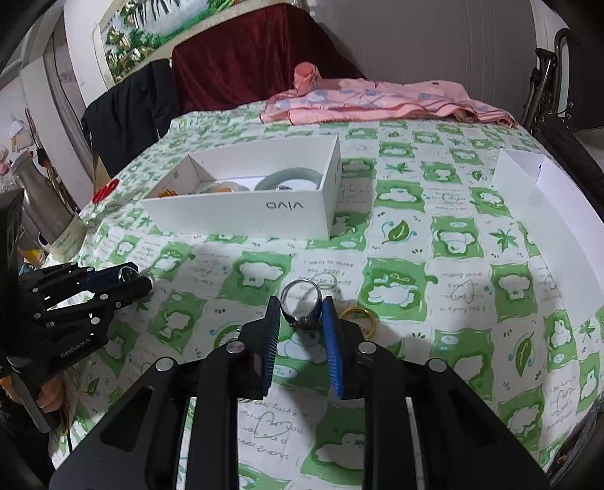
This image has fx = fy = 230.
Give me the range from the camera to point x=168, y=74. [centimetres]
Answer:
I'd say 59.7 centimetres.
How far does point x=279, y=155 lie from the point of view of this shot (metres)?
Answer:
It's about 0.226 metres away.
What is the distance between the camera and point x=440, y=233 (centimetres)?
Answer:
Looks like 15.2 centimetres.
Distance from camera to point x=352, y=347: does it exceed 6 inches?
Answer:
No
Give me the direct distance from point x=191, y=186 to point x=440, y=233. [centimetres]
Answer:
About 27.4 centimetres, straight-line.
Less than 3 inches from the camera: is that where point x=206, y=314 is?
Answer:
No
